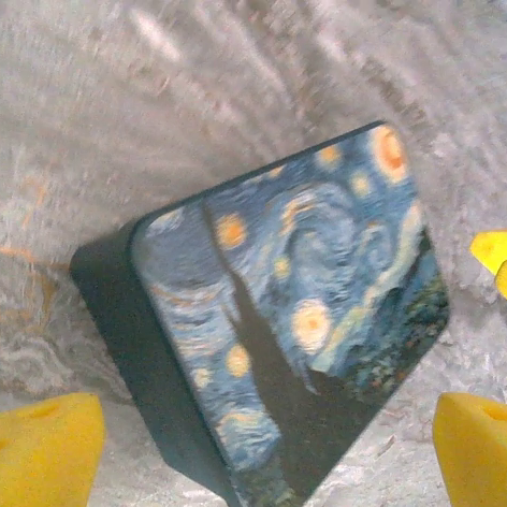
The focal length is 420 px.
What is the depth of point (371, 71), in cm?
35.9
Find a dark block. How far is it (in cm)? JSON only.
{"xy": [264, 308], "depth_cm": 16.3}
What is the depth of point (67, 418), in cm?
7.8
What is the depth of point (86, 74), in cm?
20.2
